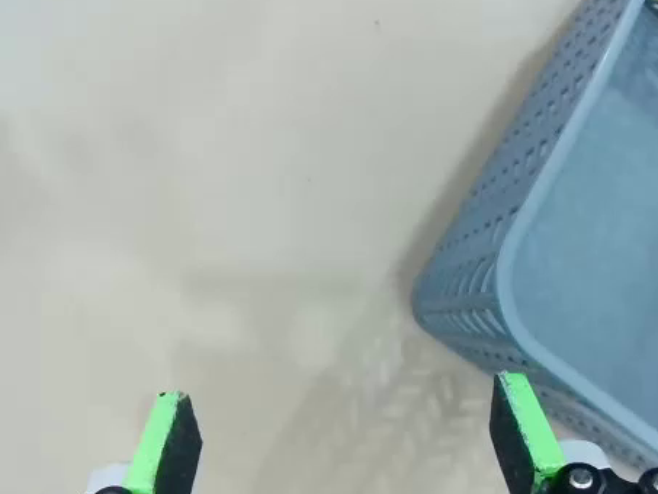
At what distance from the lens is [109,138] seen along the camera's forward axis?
0.245 metres

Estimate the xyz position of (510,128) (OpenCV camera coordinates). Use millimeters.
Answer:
(93, -62, 258)

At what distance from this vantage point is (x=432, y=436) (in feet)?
0.802

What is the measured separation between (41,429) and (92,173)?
12.9 centimetres

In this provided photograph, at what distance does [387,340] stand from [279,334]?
5.1 centimetres

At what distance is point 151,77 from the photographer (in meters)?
0.252

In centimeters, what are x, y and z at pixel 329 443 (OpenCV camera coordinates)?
(-0.1, 9.3, 23.9)

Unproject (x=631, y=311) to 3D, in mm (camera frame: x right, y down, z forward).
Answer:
(170, 36, 262)

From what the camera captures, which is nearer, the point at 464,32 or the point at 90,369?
the point at 90,369

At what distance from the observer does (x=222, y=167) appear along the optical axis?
0.250m

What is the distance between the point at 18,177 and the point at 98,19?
0.095 m

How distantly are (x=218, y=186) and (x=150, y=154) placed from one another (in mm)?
38

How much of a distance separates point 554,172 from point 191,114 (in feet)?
0.592

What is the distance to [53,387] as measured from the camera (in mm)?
226

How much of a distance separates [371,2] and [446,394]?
0.213m

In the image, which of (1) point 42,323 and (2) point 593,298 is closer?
(1) point 42,323

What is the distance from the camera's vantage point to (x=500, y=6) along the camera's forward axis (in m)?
0.283

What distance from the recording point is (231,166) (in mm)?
251

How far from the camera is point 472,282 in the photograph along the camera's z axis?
153 mm

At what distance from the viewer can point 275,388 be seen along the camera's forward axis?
23.9 cm
